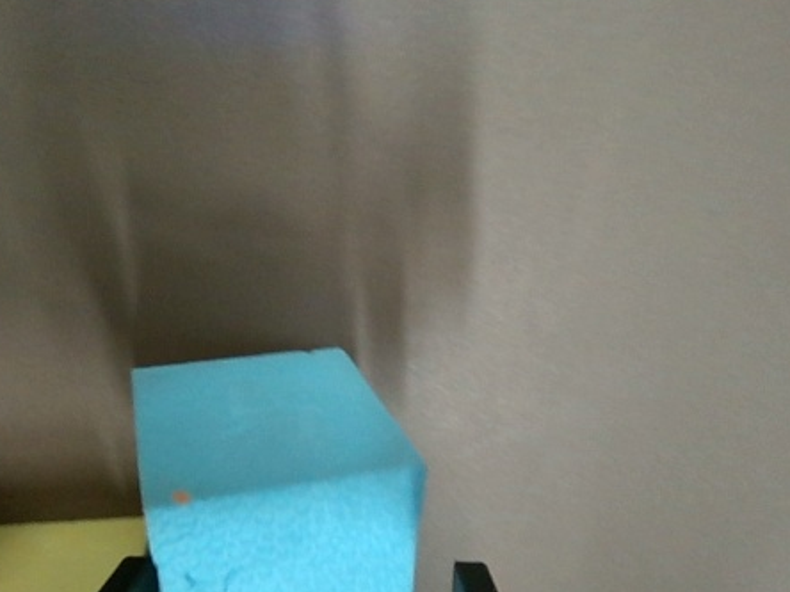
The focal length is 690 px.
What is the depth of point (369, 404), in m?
0.166
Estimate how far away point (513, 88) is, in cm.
16.9
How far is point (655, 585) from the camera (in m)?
0.235
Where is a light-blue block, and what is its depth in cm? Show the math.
Pixel: (282, 477)
Edge pixels: (152, 543), (420, 509)
Size in pixels = √((420 − 152)² + (543 − 509)²) = 270 px
Physical size ≈ 5.4 cm
Distance = focal length × physical size ÷ size in pixels = 690 × 5.4 ÷ 270 = 13.8 cm
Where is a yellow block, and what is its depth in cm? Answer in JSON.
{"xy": [20, 578], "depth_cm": 19.7}
